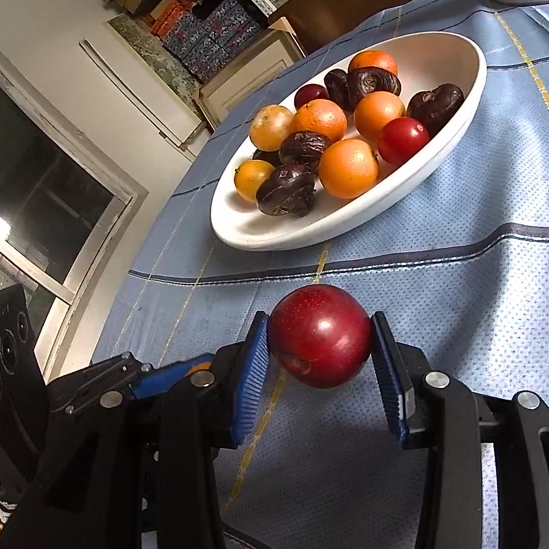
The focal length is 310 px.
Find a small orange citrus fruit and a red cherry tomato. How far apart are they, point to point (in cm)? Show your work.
Small orange citrus fruit: pixel (348, 165), depth ≈ 17.5 cm
Red cherry tomato: pixel (402, 136), depth ≈ 16.4 cm
Gap across the image ≈ 3.3 cm
Depth gap = 17.5 − 16.4 = 1.1 cm
Total distance = √(gap across the image² + depth gap²) = √(3.3² + 1.1²) = 3.5 cm
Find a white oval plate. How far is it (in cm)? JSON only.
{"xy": [430, 60], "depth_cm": 23.4}
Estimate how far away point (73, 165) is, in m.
1.06
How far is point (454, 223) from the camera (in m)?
0.15
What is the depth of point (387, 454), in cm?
10.2
